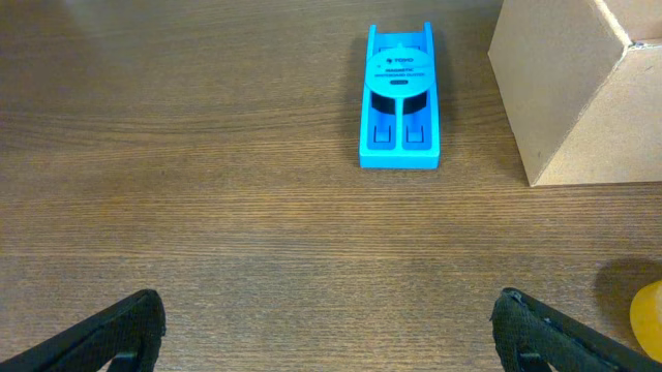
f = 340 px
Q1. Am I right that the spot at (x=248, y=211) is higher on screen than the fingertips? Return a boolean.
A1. true

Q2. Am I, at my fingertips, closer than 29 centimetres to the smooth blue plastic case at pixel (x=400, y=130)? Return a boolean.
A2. true

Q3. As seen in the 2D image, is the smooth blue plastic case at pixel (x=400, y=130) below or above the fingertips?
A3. above

